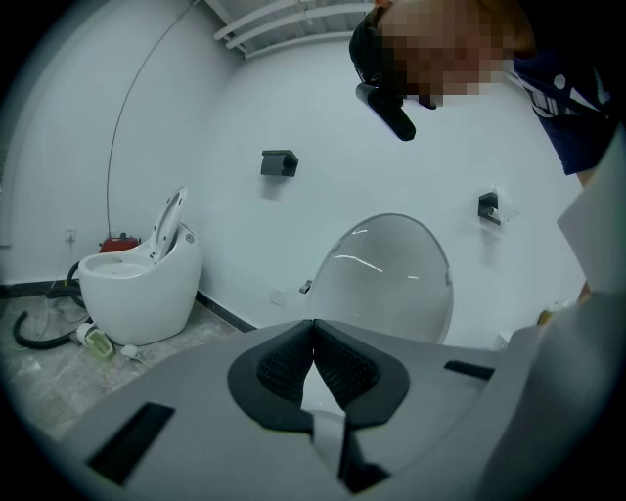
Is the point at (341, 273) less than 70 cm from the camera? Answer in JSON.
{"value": true}
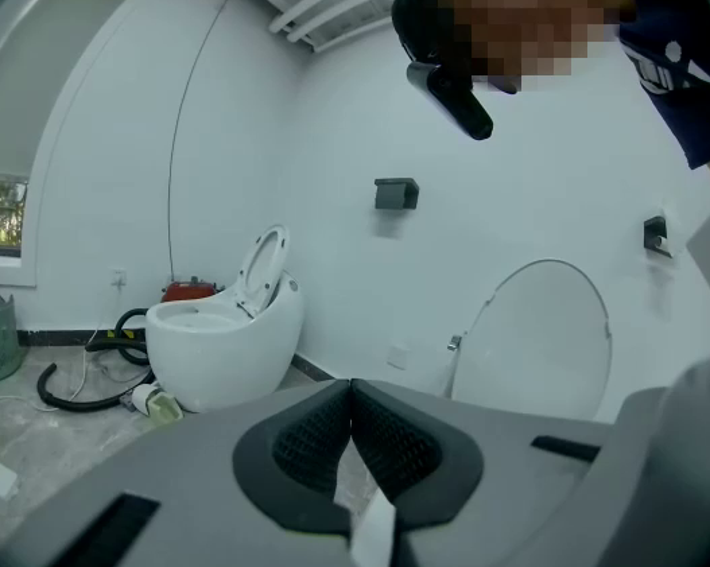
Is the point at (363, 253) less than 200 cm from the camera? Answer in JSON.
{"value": true}
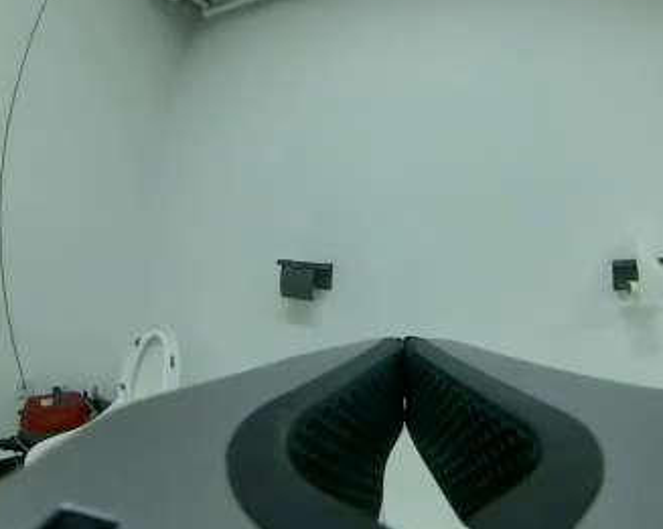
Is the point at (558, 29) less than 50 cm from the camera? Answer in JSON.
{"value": false}
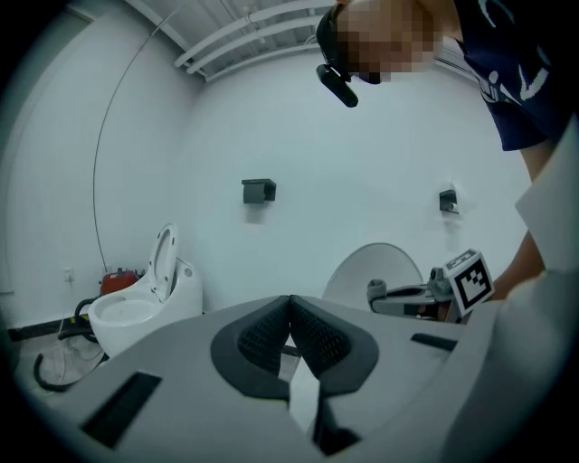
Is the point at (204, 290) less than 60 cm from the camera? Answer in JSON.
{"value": false}
